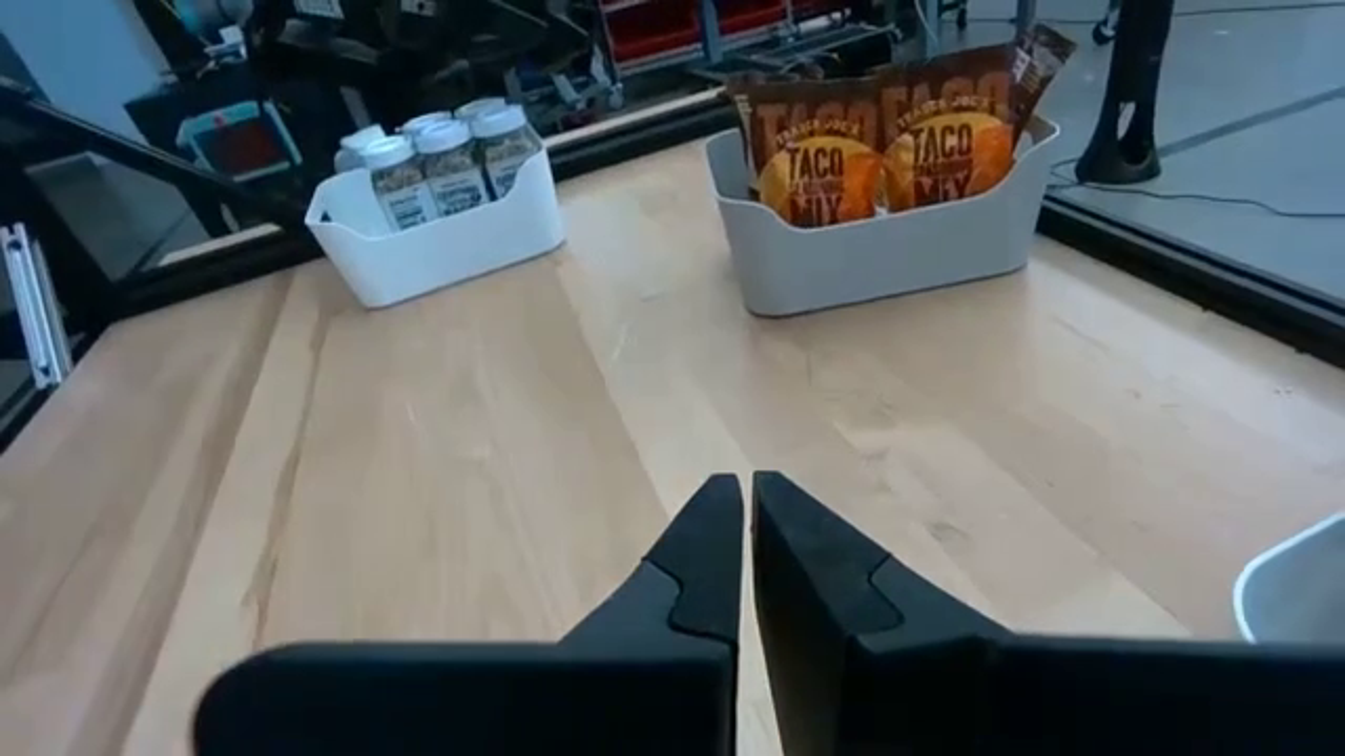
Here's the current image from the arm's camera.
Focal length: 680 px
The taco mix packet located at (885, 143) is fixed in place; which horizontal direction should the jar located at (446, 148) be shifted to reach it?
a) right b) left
a
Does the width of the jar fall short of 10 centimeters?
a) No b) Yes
b
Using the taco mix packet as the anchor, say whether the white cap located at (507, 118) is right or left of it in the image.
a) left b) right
a
